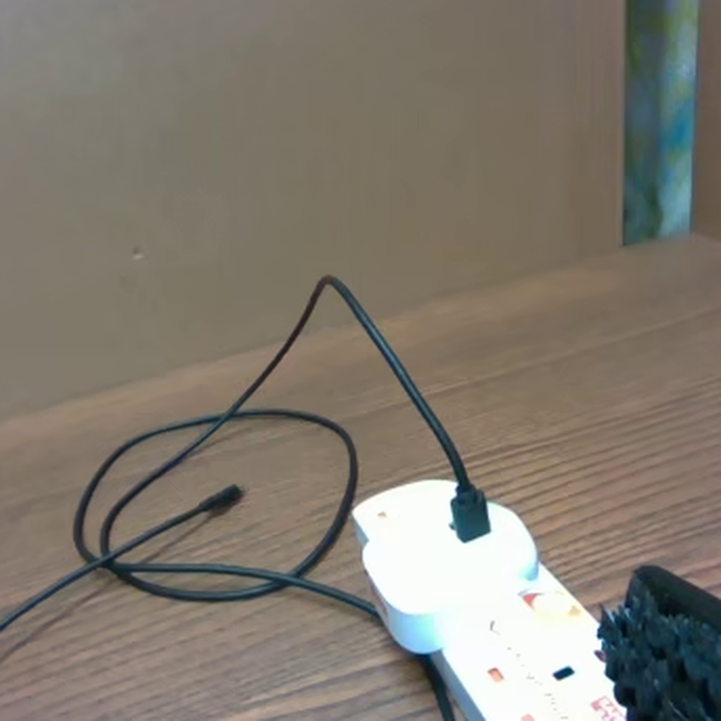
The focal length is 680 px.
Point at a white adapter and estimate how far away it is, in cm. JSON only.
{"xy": [478, 610], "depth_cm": 26.9}
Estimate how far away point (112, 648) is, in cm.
34.1
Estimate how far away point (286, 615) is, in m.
0.338
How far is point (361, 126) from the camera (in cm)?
58.6
